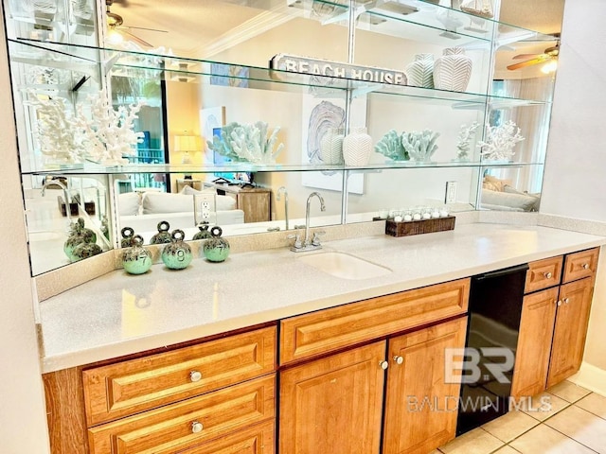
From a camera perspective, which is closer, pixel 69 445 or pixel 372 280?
pixel 69 445

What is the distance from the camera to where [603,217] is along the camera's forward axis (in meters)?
2.43

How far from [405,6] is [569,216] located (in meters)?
1.64

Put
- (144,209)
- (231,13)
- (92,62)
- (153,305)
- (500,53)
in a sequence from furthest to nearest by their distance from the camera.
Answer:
1. (500,53)
2. (231,13)
3. (144,209)
4. (92,62)
5. (153,305)

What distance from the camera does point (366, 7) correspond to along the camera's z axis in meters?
2.18

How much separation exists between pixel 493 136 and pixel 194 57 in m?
1.98

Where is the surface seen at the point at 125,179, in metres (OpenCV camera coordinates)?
(-0.72, -0.19, 1.67)

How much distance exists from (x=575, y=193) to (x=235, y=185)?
6.89 feet

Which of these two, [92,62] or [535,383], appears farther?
[535,383]

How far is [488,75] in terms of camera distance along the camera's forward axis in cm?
273

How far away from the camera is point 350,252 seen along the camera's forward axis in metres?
2.03

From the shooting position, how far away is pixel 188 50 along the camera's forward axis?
6.64 ft

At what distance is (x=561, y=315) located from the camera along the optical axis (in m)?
2.28

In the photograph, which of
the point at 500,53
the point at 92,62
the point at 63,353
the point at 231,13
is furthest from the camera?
the point at 500,53

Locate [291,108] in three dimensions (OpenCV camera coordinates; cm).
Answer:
(-7, -67, 231)

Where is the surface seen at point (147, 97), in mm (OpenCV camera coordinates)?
(-683, -567, 1797)

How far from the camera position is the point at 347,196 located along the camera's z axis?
240cm

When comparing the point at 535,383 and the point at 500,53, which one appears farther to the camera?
the point at 500,53

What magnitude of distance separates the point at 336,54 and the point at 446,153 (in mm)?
1041

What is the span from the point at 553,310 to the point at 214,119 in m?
2.06

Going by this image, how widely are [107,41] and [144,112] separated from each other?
1.03 ft

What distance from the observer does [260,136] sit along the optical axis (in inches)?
76.5

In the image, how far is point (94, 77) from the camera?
1.55 meters
